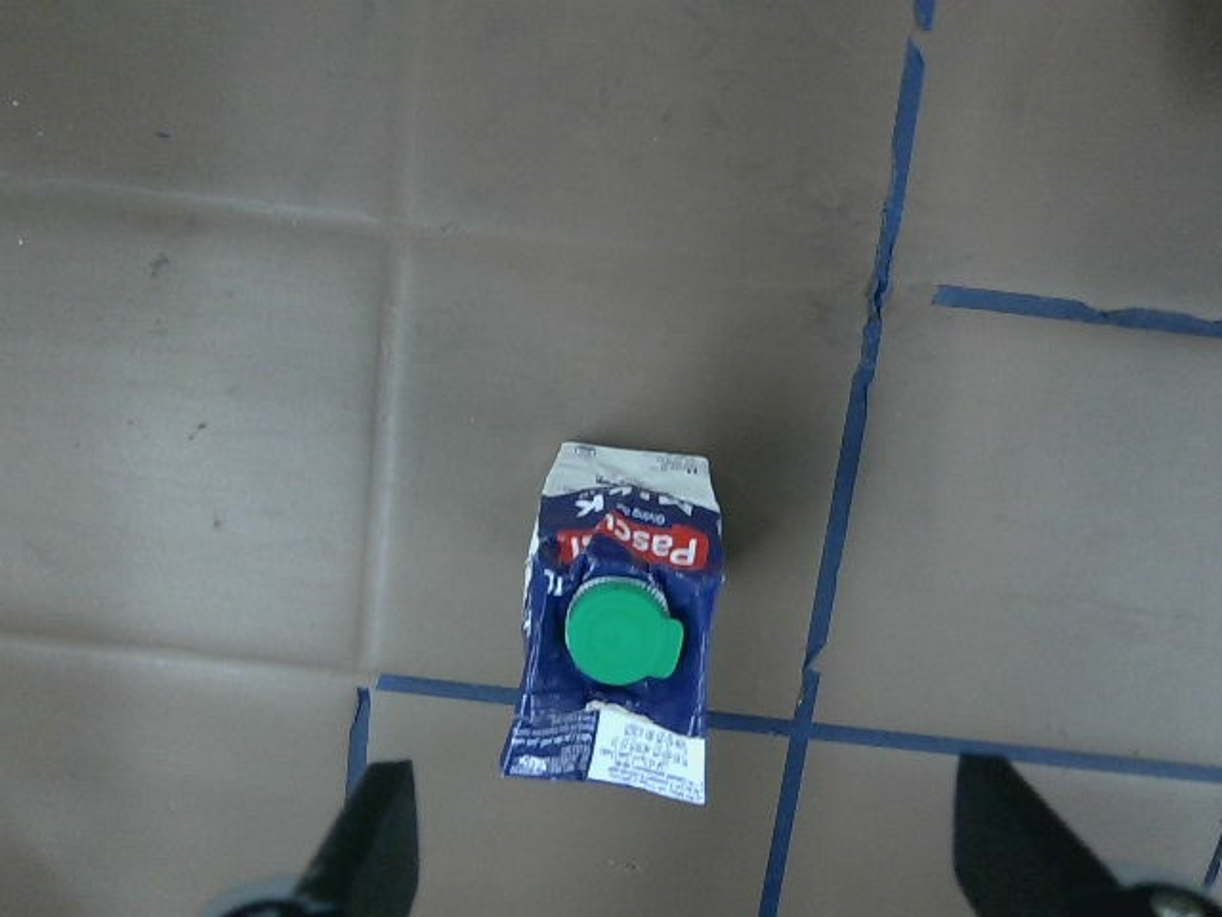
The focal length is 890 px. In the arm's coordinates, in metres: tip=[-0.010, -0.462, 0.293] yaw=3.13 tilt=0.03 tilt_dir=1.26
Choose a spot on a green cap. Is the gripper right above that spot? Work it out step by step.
Green cap: at (621, 631)
Spot straight below the gripper: (660, 610)
Gap right in the picture ≈ -0.012 m
Gap up in the picture ≈ -0.006 m
Picture right, in the arm's axes = (cos(yaw), sin(yaw)) = (cos(3.13), sin(3.13)) = (-1.000, 0.012)
Picture up, in the arm's axes = (-sin(yaw), cos(yaw)) = (-0.012, -1.000)
Move = gap right * picture right + gap up * picture up = -0.012 * (-1.000, 0.012) + (-0.006) * (-0.012, -1.000) = (0.012, 0.006) m
New position = tip + move = (-0.010, -0.462) + (0.012, 0.006) = (0.002, -0.456) m
Distance to move = sqrt(0.012^2 + 0.006^2) = 0.013 m
Lined up (within 0.02 m)? 0.013 < 0.02, so yes
